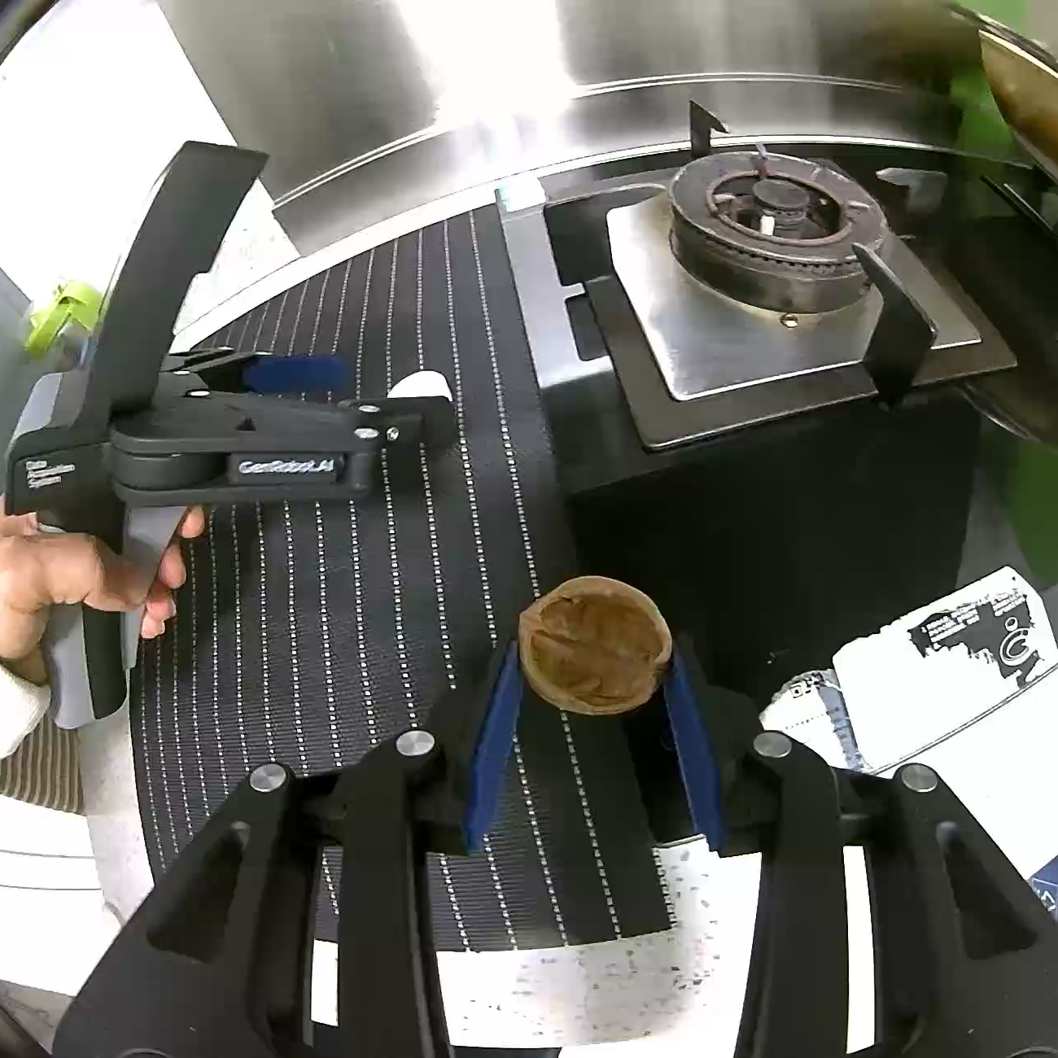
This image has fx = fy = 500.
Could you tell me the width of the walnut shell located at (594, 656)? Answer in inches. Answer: about 1.4 inches
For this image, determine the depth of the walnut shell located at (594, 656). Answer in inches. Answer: about 4.7 inches
